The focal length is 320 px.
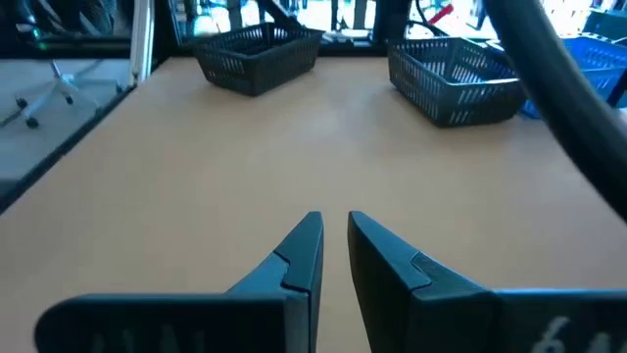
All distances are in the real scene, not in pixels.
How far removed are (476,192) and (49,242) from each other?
1.003 ft

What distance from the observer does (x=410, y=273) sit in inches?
2.61

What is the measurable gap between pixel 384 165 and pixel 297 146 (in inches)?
3.25

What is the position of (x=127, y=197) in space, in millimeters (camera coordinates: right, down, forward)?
(-141, 15, 242)

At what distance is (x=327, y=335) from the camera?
15.9cm

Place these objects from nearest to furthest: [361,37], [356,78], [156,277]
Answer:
[156,277] → [356,78] → [361,37]

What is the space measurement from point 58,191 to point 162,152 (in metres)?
0.08

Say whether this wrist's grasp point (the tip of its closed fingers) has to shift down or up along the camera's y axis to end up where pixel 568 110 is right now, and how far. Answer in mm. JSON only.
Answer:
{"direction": "up", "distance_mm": 27}

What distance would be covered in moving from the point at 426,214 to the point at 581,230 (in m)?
0.10

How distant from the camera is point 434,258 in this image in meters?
0.20

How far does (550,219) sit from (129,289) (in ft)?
0.92

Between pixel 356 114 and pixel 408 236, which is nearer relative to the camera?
pixel 408 236

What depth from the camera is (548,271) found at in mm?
191

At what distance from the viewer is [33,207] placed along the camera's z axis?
0.23m

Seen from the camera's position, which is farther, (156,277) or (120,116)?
(120,116)

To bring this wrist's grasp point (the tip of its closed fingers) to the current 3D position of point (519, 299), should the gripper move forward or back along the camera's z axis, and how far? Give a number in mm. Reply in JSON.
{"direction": "back", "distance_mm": 73}

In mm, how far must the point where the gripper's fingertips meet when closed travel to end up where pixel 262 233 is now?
115

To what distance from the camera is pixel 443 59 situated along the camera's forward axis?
432 millimetres

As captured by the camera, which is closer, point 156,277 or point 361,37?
point 156,277

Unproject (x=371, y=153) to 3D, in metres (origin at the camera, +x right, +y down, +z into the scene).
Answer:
(0.054, -0.022, 0.294)

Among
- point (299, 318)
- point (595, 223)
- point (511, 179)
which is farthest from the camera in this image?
point (511, 179)

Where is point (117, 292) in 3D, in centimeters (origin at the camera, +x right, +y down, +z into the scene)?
(-11.0, 6.4, 17.8)

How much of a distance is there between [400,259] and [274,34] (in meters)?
0.47

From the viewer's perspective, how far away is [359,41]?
0.52m

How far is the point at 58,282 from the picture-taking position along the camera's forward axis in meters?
0.18

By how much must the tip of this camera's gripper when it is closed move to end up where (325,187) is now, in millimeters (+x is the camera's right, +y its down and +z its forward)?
(-1, -11, 145)

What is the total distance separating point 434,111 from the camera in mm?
323
